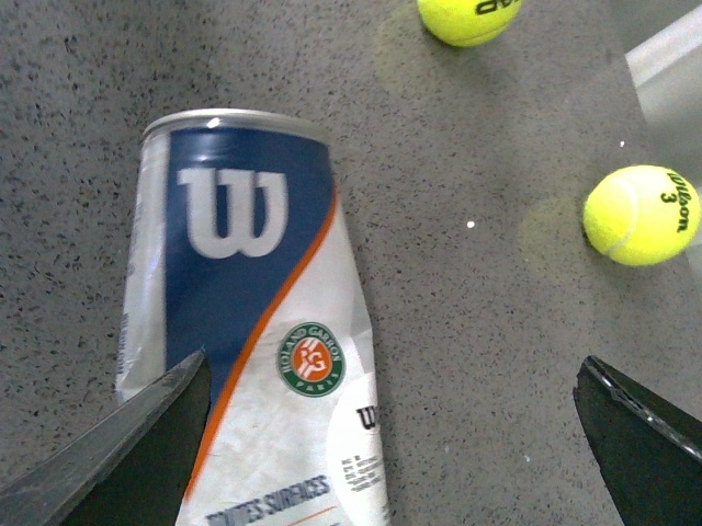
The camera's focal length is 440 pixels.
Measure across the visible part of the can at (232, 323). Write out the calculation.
True size: about 9.7 cm
Opposite edges: (121, 334), (366, 310)
Size in pixels = sqrt((366 - 121)^2 + (334 - 310)^2) = 246 px
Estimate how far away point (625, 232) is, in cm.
28.1
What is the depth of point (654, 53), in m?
0.381
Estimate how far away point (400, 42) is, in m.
0.288
